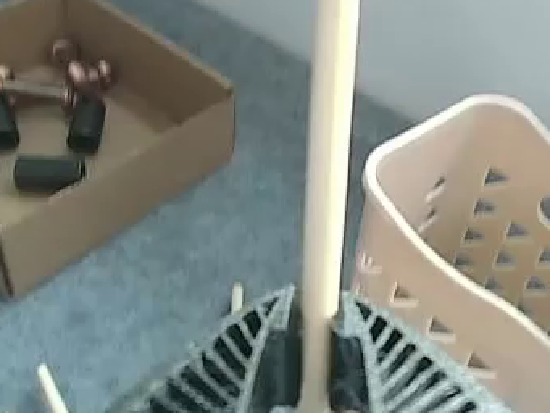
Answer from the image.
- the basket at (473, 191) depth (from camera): 274 millimetres
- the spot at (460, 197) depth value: 276 millimetres
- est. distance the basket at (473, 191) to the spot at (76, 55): 321 millimetres
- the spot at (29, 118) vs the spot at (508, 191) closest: The spot at (508, 191)
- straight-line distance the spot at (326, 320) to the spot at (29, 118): 378 millimetres
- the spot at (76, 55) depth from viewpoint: 500 millimetres
